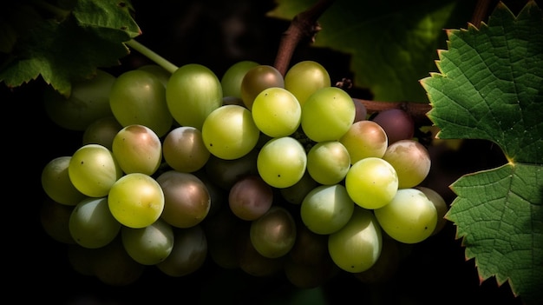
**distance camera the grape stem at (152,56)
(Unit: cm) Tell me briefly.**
Estimated at 31.6 cm.

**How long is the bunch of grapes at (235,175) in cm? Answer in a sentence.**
I'd say 13.1 cm.

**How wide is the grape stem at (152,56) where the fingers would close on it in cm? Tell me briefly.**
Looks like 0.3 cm.

